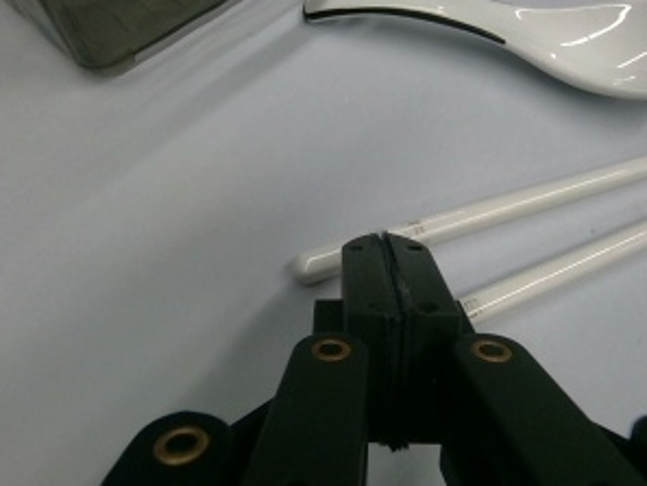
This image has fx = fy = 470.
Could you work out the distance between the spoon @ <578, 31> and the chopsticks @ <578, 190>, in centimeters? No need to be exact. 6
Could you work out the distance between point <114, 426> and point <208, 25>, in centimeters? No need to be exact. 13
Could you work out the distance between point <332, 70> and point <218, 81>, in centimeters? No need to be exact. 4
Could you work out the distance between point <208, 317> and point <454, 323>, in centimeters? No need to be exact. 7
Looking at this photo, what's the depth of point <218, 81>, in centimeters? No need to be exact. 15
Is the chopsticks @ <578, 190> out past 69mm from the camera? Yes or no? Yes
